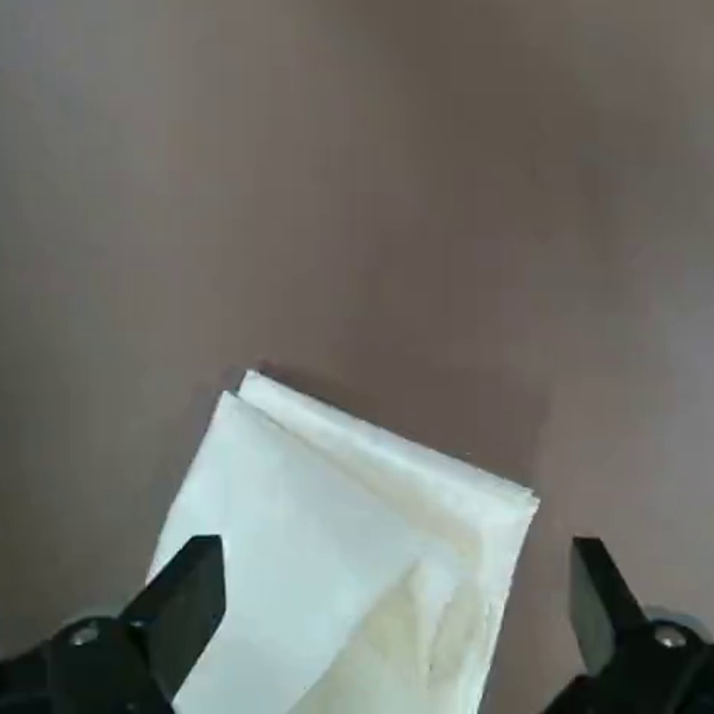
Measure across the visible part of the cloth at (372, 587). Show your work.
Physical size ≈ 19.7 cm
Edges: (164, 527), (499, 624)
Size in the image = √((499 − 164)² + (624 − 527)²) = 349 px
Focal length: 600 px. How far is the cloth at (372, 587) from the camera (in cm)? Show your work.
Distance from the camera = focal length × physical size / size in the image = 600 × 19.7 / 349 = 33.9 cm
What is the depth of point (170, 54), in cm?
33.5
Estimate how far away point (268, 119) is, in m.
0.34
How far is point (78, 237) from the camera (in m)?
0.33
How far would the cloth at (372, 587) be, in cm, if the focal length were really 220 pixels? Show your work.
Distance from the camera = focal length × physical size / size in the image = 220 × 19.7 / 349 = 12.4 cm
